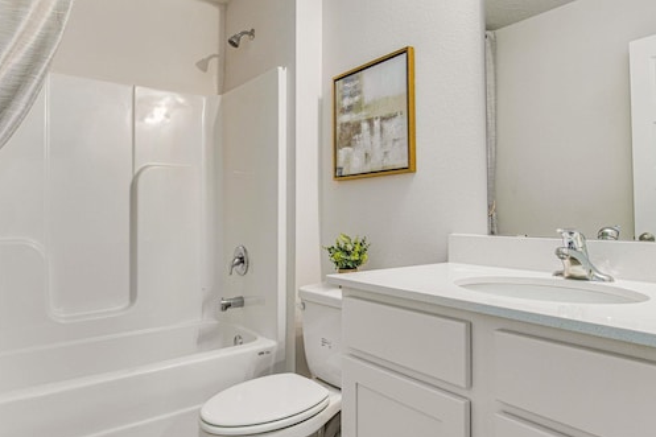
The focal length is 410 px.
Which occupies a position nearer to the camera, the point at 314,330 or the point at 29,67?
the point at 29,67

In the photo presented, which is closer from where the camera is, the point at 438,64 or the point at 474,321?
the point at 474,321

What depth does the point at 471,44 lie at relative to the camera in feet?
4.85

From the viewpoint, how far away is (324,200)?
208cm

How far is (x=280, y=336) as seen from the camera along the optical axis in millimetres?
1968

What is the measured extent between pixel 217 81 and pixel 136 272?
1315 mm

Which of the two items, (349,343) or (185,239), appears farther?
(185,239)

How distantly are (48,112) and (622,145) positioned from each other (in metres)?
2.37

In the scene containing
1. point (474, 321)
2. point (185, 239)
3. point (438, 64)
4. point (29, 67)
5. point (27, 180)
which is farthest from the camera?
point (185, 239)

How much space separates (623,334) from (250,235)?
5.97ft

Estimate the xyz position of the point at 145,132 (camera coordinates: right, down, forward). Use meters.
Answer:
(-1.01, -0.47, 2.30)

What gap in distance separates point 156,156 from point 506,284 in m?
1.95

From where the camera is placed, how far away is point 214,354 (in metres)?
1.78

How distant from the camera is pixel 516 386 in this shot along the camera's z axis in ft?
2.45

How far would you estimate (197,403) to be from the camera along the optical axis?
5.63 feet

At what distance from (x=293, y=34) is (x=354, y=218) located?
963 millimetres

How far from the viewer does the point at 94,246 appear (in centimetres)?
214

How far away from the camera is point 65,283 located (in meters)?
2.06

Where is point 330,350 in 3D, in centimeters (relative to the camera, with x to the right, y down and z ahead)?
(1, 51, 159)

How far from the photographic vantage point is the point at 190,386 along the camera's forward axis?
1698mm

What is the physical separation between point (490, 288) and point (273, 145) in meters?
1.24

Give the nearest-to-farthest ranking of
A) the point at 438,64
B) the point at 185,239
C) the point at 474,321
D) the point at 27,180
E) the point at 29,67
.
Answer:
the point at 474,321
the point at 29,67
the point at 438,64
the point at 27,180
the point at 185,239

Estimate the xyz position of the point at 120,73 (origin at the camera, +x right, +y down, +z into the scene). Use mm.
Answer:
(-1173, -819, 2368)
